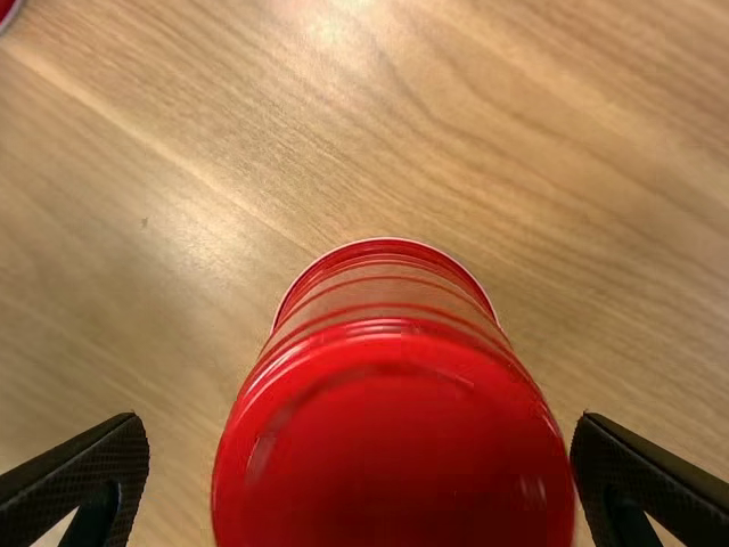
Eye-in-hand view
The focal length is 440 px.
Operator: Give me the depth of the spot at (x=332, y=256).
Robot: Approximately 18.3 centimetres.
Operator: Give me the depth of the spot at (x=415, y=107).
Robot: Approximately 18.0 centimetres.
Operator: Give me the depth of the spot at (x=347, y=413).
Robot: Approximately 7.4 centimetres.
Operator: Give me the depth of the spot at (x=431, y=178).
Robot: Approximately 18.1 centimetres.
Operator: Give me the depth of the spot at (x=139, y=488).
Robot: Approximately 9.3 centimetres.
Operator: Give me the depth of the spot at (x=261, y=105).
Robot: Approximately 18.4 centimetres.
